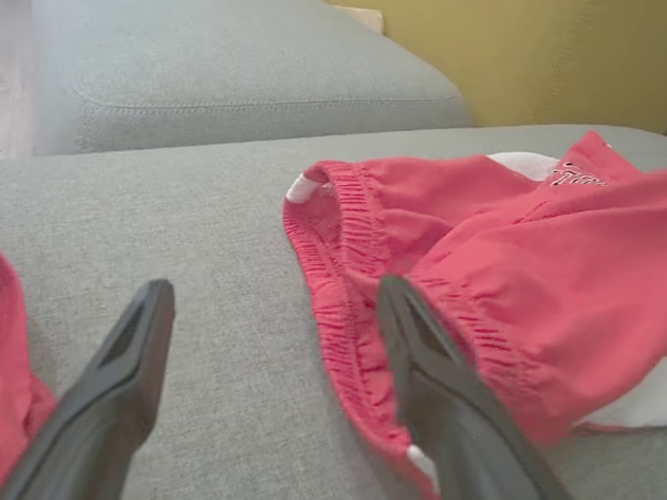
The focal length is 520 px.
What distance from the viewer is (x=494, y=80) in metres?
0.764

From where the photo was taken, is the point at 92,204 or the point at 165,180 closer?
the point at 92,204

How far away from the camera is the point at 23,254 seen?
23.7cm

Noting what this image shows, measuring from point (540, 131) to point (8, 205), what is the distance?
1.602 ft

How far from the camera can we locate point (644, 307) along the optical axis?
22.1cm

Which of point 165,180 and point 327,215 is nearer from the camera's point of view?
point 327,215

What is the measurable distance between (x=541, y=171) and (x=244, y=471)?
29.8cm

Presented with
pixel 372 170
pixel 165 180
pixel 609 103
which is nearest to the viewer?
pixel 372 170

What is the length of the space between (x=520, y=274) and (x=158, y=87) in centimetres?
46.5

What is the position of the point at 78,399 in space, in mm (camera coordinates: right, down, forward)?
(-36, 21, 70)

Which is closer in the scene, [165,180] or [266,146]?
[165,180]

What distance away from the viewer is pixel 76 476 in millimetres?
60

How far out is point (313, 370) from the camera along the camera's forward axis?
0.213 m

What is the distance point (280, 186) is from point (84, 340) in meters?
0.171

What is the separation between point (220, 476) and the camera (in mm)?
170

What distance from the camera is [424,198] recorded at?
267 mm

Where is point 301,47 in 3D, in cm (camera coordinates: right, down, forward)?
(-4.2, -27.0, 68.5)

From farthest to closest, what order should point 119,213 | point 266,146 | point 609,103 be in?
point 609,103
point 266,146
point 119,213

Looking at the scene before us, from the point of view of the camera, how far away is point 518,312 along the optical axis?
19.4 cm

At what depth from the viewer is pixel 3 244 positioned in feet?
0.794

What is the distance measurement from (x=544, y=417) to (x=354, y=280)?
0.082 metres

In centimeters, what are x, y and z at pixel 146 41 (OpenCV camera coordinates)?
(-22.7, -25.5, 60.6)

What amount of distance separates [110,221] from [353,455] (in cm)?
17.9
